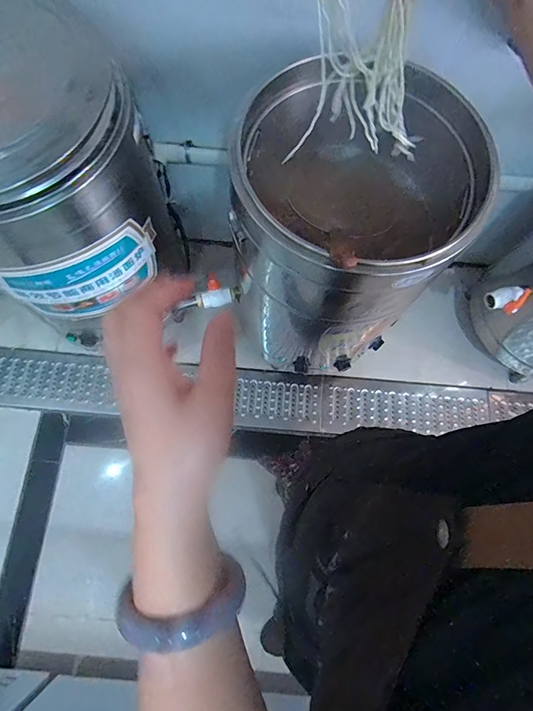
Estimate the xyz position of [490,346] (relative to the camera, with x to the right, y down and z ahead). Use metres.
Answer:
(0.762, -0.031, 1.360)

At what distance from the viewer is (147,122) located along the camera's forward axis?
3.520 feet

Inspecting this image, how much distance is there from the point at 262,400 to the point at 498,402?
2.755 ft

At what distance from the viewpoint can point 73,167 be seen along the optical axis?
2.360 feet

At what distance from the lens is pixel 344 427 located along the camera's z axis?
139.2cm

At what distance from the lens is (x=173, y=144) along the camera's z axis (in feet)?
3.640

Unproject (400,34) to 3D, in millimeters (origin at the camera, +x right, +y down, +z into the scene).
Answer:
(99, -237, 295)

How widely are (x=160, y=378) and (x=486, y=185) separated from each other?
804 mm

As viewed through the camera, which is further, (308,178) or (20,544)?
(20,544)

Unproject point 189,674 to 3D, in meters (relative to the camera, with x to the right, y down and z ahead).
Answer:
(-0.042, 0.173, 0.218)

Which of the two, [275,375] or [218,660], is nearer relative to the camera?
[218,660]

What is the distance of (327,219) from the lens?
3.122ft

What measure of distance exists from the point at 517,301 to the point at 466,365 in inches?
20.43

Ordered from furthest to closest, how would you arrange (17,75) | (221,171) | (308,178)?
(221,171), (308,178), (17,75)

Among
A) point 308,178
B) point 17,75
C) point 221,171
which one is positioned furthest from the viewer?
point 221,171

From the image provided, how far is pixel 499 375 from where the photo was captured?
1.471 m

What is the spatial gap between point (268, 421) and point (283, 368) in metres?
0.190

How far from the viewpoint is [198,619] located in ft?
0.707

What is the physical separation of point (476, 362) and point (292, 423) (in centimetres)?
74.6

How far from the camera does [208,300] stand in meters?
1.123

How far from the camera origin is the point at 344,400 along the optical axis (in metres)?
1.420

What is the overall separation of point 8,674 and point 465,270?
1.798 meters

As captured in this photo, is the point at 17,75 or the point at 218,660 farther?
the point at 17,75
